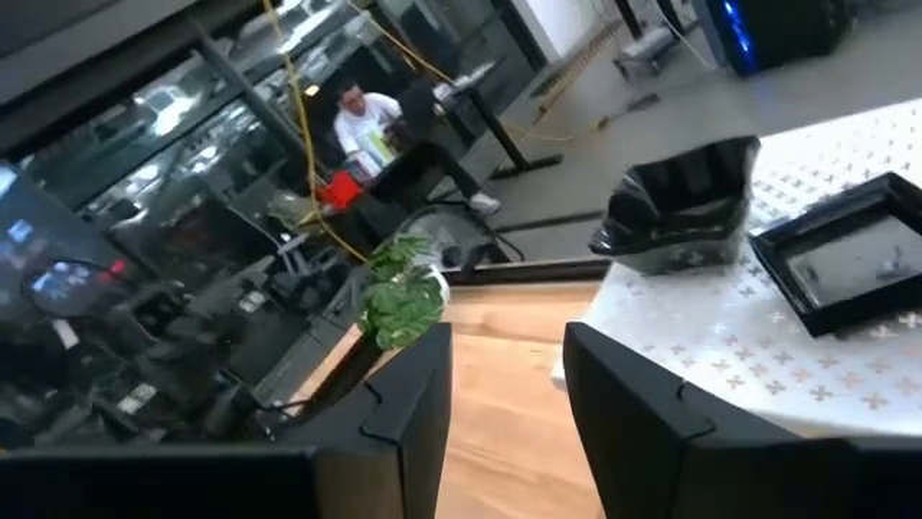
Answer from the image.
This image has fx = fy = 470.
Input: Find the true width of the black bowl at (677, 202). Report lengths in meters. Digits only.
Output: 0.088
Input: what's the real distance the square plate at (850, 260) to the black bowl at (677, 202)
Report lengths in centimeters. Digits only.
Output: 12.0
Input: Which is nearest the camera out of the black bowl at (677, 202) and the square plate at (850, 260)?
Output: square plate
